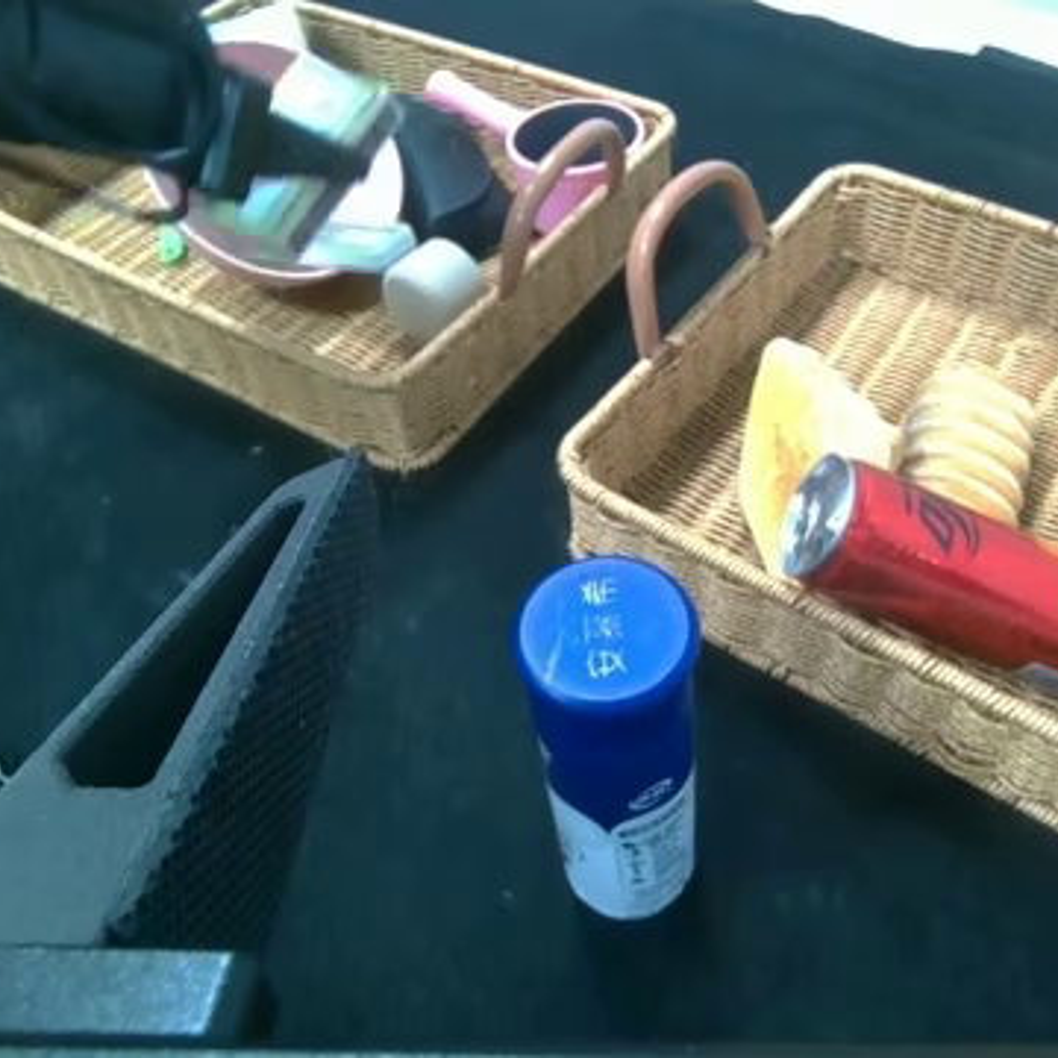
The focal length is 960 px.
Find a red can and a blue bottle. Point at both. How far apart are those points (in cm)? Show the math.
Red can: pixel (889, 548), depth ≈ 35.8 cm
Blue bottle: pixel (609, 615), depth ≈ 25.2 cm
Gap in the image plane ≈ 10.1 cm
Depth gap = 35.8 - 25.2 = 10.6 cm
Distance = √(gap in the image plane² + depth gap²) = √(10.1² + 10.6²) = 14.6 cm
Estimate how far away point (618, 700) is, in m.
0.240
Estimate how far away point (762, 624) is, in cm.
41.4
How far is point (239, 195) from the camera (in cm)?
37.9
